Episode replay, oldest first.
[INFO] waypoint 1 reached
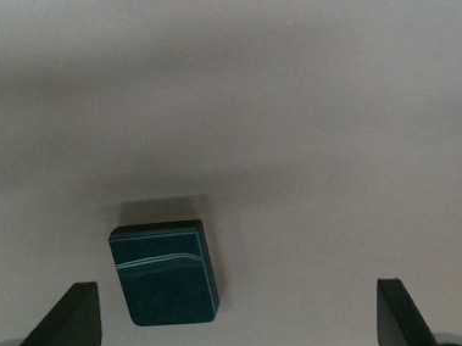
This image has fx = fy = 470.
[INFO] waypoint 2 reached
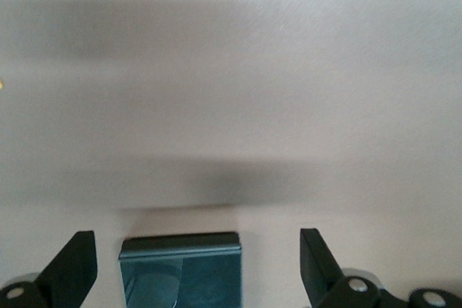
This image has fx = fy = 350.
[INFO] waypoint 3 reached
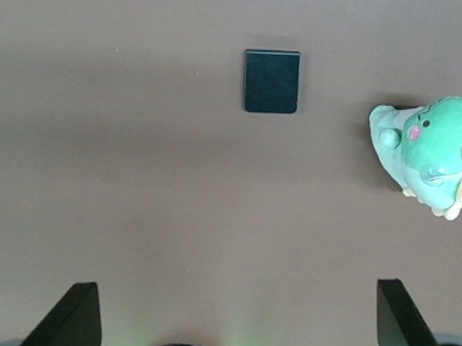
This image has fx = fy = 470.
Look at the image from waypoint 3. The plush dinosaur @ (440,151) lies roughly 14.8 inches from the fingertips.
